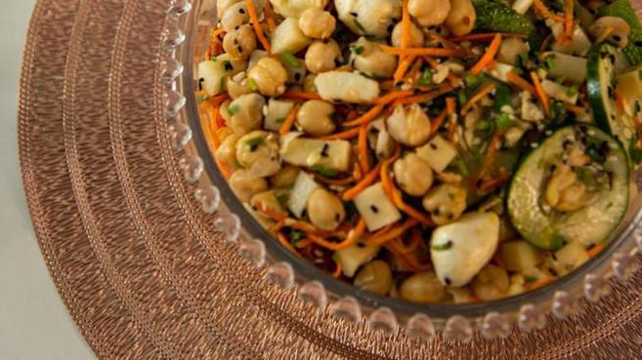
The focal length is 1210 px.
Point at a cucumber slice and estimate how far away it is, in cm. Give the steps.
Location: (579, 219)
Opposite edges: (521, 235), (620, 146)
Size in the image = sqrt((620 - 521)^2 + (235 - 146)^2) = 133 px
Physical size ≈ 3.6 cm
Depth = focal length * physical size / size in the image = 1210 * 3.6 / 133 = 32.8 cm
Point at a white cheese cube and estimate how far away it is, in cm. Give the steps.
Location: (376, 208)
Opposite edges: (363, 189), (388, 224)
Size in the image = sqrt((388 - 363)^2 + (224 - 189)^2) = 43 px
Physical size ≈ 1.2 cm
Depth = focal length * physical size / size in the image = 1210 * 1.2 / 43 = 33.8 cm
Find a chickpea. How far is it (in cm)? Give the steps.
Location: (423, 288)
Opposite edges: (399, 288), (446, 290)
Size in the image = sqrt((446 - 399)^2 + (290 - 288)^2) = 47 px
Physical size ≈ 1.3 cm
Depth = focal length * physical size / size in the image = 1210 * 1.3 / 47 = 33.5 cm
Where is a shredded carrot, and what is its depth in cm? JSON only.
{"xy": [569, 5], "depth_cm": 34.9}
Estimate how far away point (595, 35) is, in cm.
35.2
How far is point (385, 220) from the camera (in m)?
0.327
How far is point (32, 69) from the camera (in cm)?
43.0
